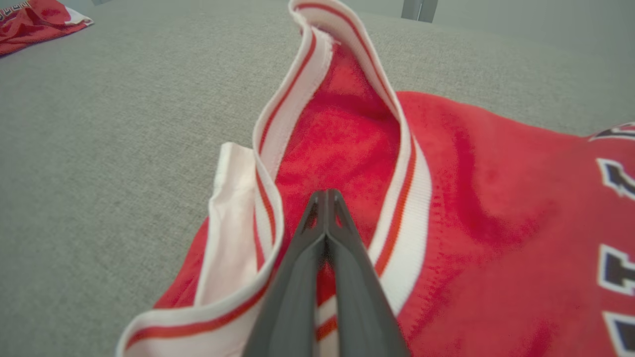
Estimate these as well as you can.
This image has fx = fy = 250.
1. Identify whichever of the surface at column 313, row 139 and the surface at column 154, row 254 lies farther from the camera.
The surface at column 313, row 139.
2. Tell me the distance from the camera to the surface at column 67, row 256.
11.1cm.
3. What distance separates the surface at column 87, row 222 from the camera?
12.0cm.
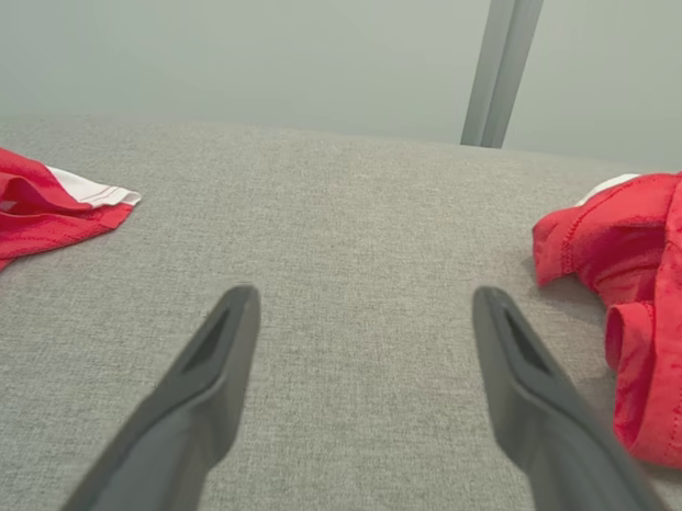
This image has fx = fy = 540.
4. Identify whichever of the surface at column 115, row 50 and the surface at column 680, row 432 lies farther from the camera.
The surface at column 115, row 50.
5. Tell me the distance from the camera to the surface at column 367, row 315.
25.2cm.
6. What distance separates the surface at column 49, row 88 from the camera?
68.9cm.
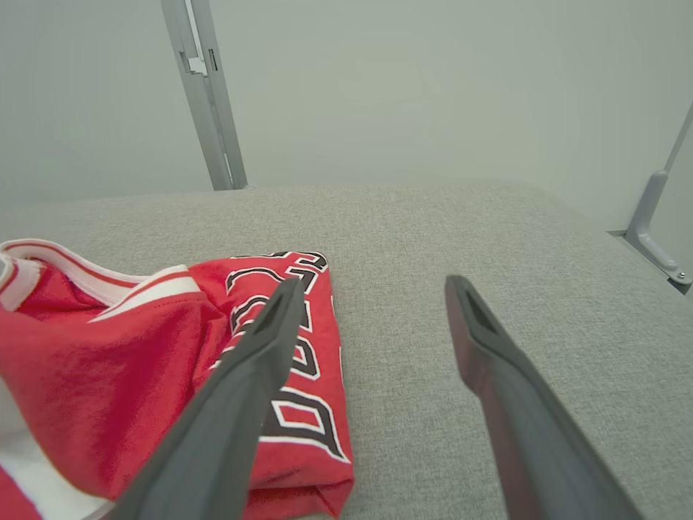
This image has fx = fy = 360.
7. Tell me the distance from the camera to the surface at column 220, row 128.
65.5cm.
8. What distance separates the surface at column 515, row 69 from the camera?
62.5cm.
